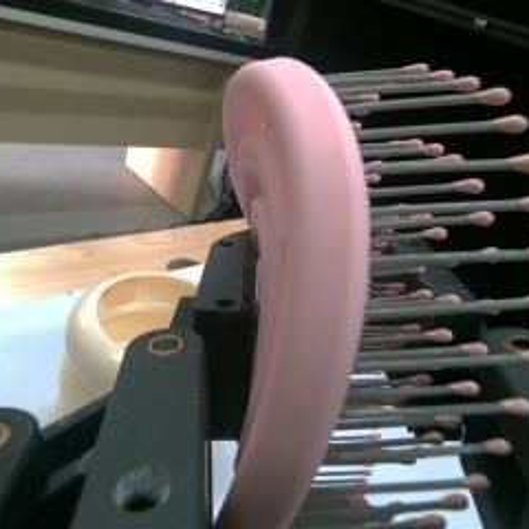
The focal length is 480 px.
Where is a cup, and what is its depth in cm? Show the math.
Pixel: (120, 320)
Endpoints: (59, 384), (159, 272)
Apparent size = sqrt((159 - 59)^2 + (384 - 272)^2) = 150 px
Actual size ≈ 8.7 cm
Depth = focal length * actual size / apparent size = 480 * 8.7 / 150 = 27.8 cm
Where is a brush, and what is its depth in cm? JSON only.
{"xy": [296, 298], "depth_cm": 5.5}
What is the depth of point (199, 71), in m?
1.769
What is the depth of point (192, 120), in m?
1.872
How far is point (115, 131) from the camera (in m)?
1.688
